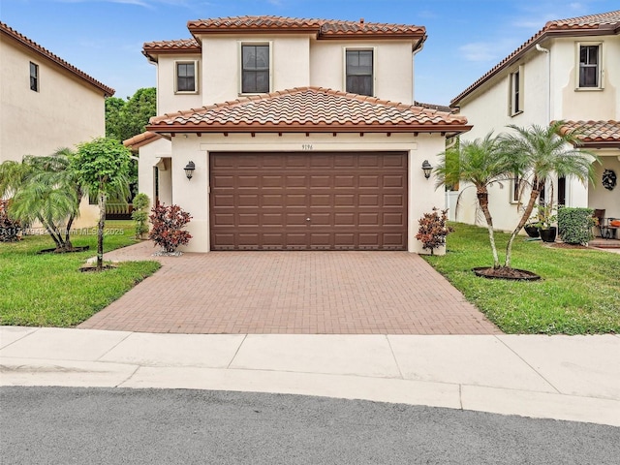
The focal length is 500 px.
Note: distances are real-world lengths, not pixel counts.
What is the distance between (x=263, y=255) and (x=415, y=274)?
4481 millimetres

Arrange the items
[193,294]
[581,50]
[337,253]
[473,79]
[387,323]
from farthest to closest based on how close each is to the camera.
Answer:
[473,79] > [581,50] > [337,253] > [193,294] > [387,323]

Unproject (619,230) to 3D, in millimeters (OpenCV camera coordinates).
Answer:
(10399, -81, 16797)

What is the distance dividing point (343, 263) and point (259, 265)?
2035 mm

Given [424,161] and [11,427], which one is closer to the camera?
[11,427]

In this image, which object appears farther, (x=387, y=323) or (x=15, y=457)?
(x=387, y=323)

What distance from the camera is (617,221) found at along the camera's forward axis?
1652 centimetres

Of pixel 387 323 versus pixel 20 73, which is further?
pixel 20 73

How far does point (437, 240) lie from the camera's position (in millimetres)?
13289

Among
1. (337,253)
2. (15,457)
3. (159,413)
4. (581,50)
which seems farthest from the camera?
(581,50)

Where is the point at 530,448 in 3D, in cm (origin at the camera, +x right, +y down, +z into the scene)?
(166, 163, 377)

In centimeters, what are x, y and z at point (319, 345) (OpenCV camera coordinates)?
(11, 141, 625)

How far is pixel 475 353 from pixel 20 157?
60.9 feet

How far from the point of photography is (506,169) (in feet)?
33.2

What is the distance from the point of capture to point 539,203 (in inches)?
699

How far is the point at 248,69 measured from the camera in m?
17.4

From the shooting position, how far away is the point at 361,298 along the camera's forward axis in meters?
8.71

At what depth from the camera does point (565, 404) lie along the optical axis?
4.57 meters

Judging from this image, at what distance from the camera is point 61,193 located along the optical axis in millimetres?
13062

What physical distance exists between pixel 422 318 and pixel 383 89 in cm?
1251

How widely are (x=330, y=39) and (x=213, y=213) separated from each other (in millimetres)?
8193

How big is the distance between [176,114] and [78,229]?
10.4 meters

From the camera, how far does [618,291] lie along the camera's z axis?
29.8ft
